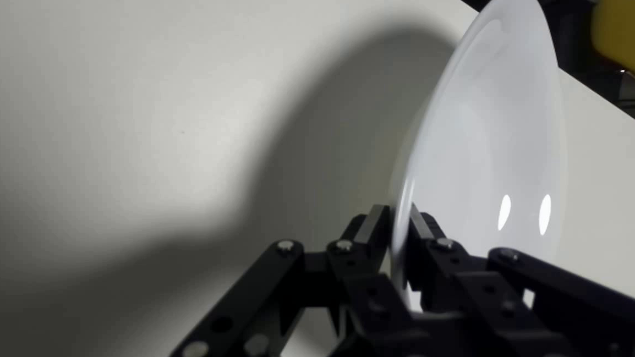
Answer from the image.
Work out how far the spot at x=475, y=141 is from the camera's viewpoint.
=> The camera is 9.2 in from the spot at x=475, y=141.
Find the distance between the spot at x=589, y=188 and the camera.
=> About 13.5 in from the camera.
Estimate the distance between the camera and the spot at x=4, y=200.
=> Its depth is about 5.6 in.
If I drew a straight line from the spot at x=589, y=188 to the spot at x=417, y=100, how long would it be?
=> It comes to 8.6 in.
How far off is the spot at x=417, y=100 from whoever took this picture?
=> Close to 9.4 in.
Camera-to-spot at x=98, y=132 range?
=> The depth is 6.2 in.
